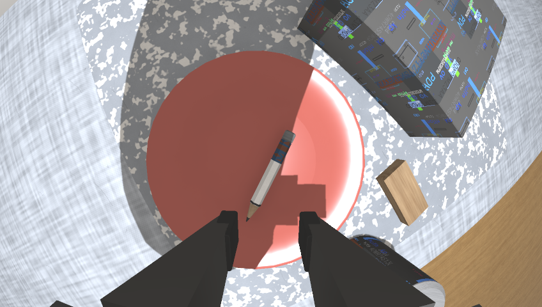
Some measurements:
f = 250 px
What about the block near 402,191, within 0.076 m of the jaw tips?
No
How should I move, left or right, to get my gripper in line with the box near 413,55?
The box near 413,55? right.
How far in front of the end effector tip, along its axis, is the plate near 238,144?
0.091 m along the approach axis.
lateral delta fingertips to the plate near 238,144
That's 0.027 m to the left.
